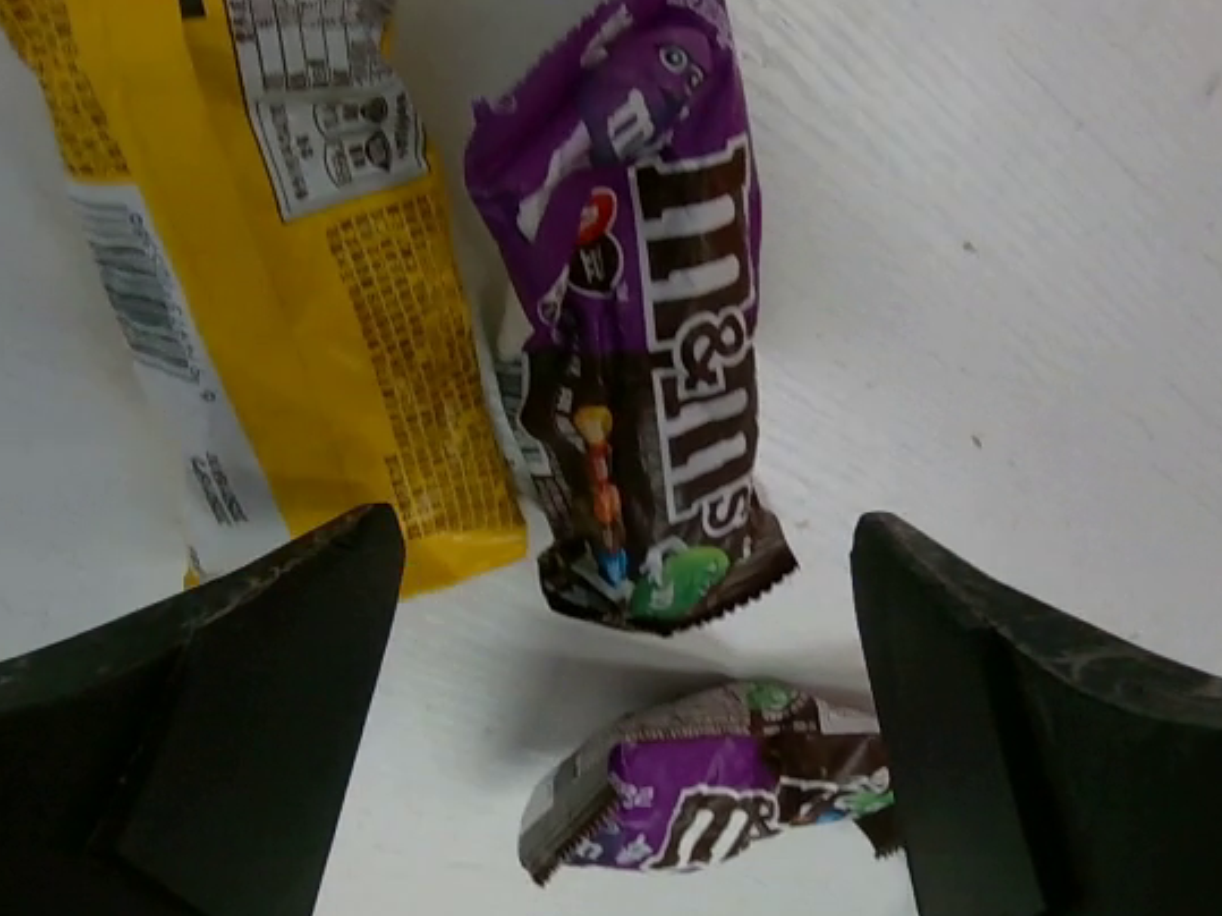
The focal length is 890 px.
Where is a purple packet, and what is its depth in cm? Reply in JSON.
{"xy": [608, 173], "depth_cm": 12.7}
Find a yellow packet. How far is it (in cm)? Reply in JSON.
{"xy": [200, 23], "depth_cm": 10.5}
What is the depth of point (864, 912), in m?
0.296
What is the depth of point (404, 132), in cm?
12.9
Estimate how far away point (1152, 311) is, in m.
0.191
